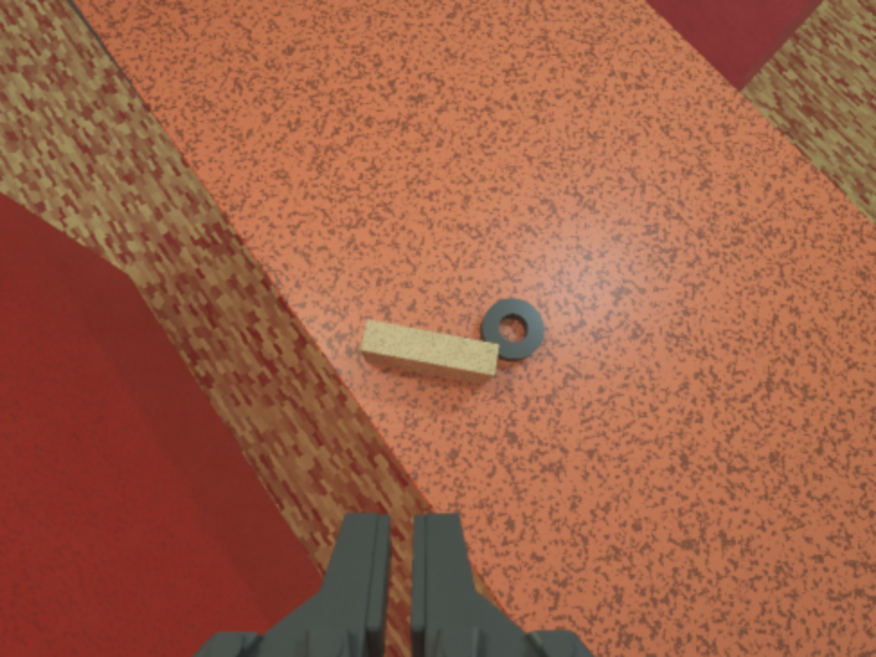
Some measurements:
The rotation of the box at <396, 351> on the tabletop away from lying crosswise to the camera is 10°.
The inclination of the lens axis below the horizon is 75°.
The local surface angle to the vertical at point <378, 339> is 90°.
